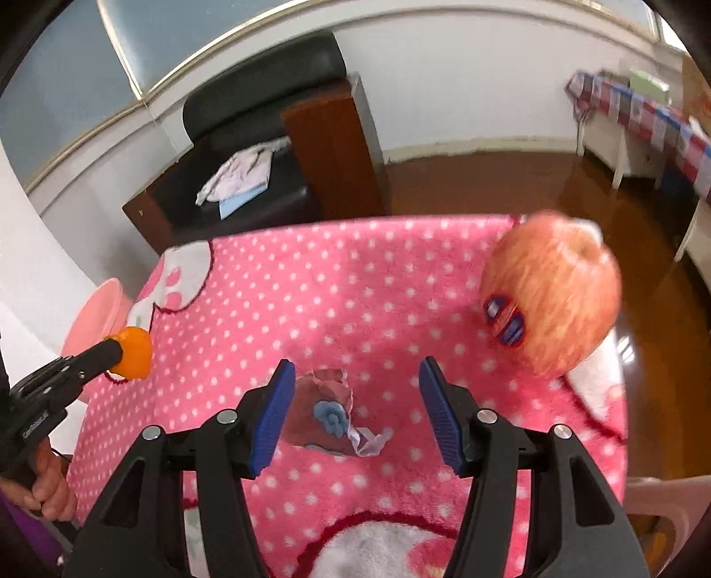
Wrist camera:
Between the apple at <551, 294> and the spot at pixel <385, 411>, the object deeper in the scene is the spot at pixel <385, 411>.
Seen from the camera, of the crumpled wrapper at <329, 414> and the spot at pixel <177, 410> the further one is the spot at pixel <177, 410>.
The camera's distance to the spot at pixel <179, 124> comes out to 112.4 cm.
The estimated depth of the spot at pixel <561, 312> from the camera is 8.9 cm.
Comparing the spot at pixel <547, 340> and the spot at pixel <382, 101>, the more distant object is the spot at pixel <382, 101>.
